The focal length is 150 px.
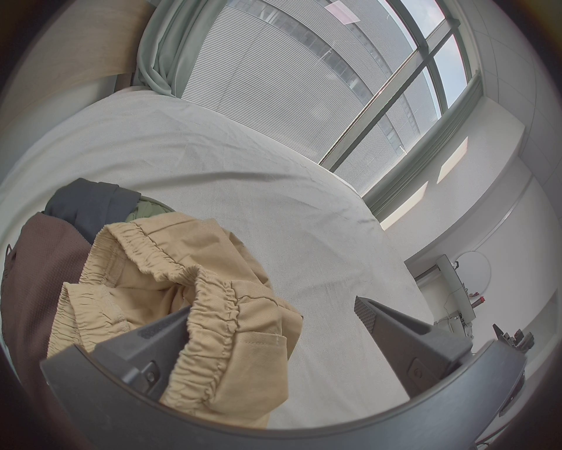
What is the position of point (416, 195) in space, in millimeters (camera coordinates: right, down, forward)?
(1772, -391, 1558)

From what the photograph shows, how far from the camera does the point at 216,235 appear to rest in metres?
0.157

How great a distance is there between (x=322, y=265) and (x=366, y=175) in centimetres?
157.7

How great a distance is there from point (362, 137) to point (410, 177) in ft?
3.292

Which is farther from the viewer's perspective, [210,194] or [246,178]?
[246,178]

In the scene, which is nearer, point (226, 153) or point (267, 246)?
point (267, 246)

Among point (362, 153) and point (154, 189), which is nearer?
point (154, 189)

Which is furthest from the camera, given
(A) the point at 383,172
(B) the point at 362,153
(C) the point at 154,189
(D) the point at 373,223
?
(A) the point at 383,172

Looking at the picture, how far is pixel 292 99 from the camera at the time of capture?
2.950ft

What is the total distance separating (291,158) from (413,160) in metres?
1.573

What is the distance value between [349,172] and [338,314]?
1474 millimetres

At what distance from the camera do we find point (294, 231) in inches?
15.36

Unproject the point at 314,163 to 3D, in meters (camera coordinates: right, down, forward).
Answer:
(0.274, -0.503, 1.167)

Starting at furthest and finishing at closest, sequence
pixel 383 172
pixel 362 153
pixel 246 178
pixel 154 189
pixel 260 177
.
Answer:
pixel 383 172 → pixel 362 153 → pixel 260 177 → pixel 246 178 → pixel 154 189

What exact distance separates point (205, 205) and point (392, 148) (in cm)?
186.4

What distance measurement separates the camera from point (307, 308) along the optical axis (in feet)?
0.864

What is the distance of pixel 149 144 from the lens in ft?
0.907

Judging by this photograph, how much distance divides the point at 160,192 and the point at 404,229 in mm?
2295

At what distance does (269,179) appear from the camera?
0.495m

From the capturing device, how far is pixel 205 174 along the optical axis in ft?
1.078

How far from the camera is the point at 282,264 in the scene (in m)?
0.298

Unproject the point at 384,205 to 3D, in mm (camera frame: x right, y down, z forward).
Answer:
(1404, -265, 1800)

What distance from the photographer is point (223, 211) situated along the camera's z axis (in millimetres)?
297
